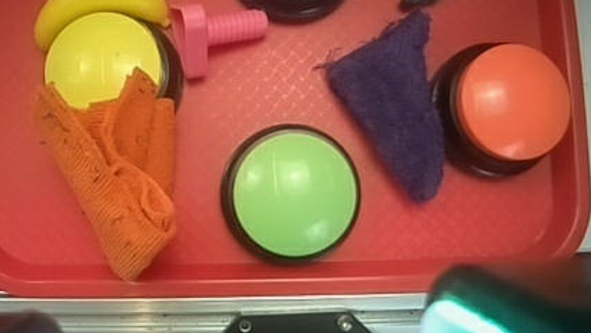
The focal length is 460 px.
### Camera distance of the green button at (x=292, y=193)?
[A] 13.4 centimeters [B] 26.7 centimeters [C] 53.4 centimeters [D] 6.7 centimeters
B

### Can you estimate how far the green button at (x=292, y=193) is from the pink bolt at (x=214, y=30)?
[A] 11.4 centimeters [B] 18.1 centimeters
A

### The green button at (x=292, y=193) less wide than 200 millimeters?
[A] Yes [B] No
A

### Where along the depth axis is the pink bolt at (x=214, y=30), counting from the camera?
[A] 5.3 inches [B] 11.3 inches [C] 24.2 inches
B

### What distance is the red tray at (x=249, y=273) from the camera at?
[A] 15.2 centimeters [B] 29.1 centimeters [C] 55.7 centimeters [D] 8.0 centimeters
B

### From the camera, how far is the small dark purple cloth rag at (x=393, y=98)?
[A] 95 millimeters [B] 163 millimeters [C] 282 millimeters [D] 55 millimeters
C

